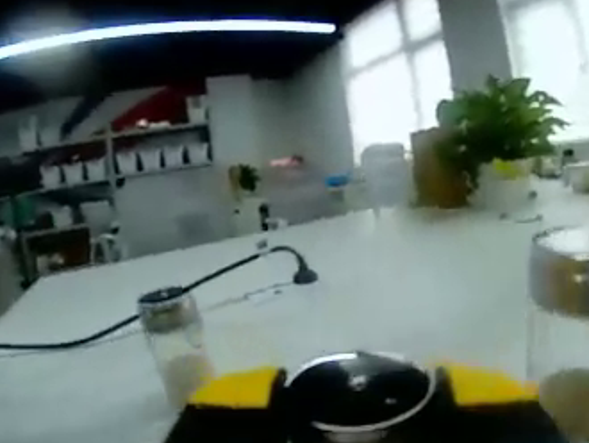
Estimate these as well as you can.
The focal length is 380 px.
please estimate depth for the small jar near (175, 345)
Report lengths in cm. -> 24.7cm.
Does the camera see the smooth white table near (372, 290) at a greater distance than pixel (104, 236)? Reply YES or NO. -> NO.
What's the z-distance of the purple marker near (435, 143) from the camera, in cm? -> Purple marker not found.
